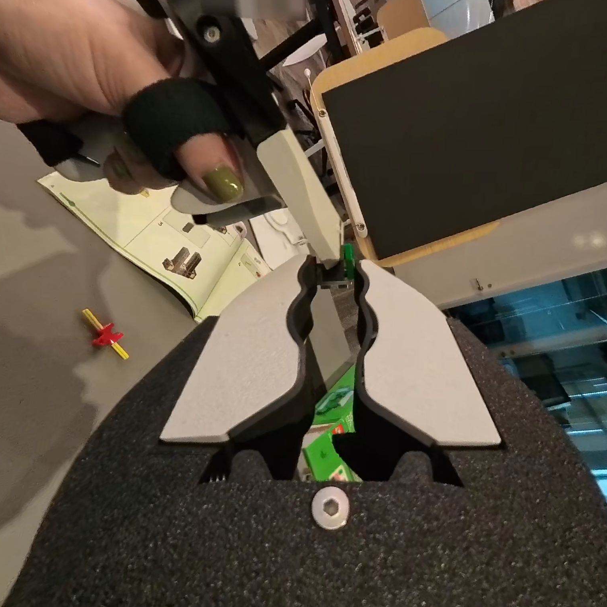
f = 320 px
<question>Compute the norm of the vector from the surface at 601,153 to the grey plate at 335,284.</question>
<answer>56.0 centimetres</answer>
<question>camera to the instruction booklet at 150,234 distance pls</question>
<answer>37.6 centimetres</answer>
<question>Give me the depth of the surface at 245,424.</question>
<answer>6.8 centimetres</answer>
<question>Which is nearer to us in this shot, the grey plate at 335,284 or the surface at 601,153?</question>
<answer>The grey plate at 335,284</answer>
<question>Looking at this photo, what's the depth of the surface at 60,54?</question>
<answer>11.6 centimetres</answer>
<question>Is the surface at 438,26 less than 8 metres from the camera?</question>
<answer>Yes</answer>
